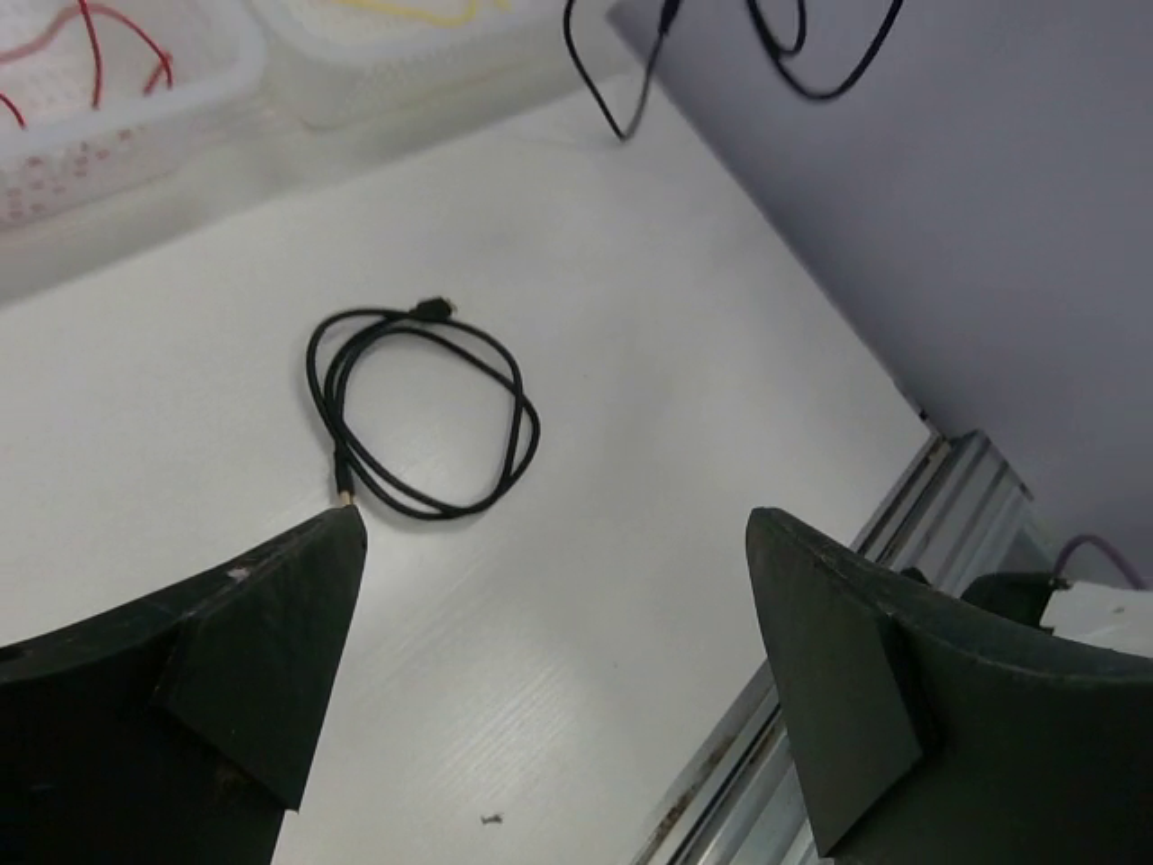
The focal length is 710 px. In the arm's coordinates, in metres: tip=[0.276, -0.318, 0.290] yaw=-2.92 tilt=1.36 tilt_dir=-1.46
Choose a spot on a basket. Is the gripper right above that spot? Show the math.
Basket: pixel (78, 154)
Going straight down, the gripper lands at: (349, 675)
Offset right in the image ≈ -0.169 m
Offset up in the image ≈ 0.219 m
Image right, in the arm's axes = (cos(yaw), sin(yaw)) = (cos(-2.92), sin(-2.92)) = (-0.976, -0.220)
Image up, in the arm's axes = (-sin(yaw), cos(yaw)) = (0.220, -0.976)
Move = offset right × image right + offset up × image up = -0.169 × (-0.976, -0.220) + 0.219 × (0.220, -0.976) = (0.213, -0.177) m
Goal = tip + move = (0.276, -0.318) + (0.213, -0.177) = (0.489, -0.495) m
Distance to move = √(0.213² + (-0.177)²) = 0.277 m
Lined up (within 0.02 m)? 0.277 ≥ 0.02, so no
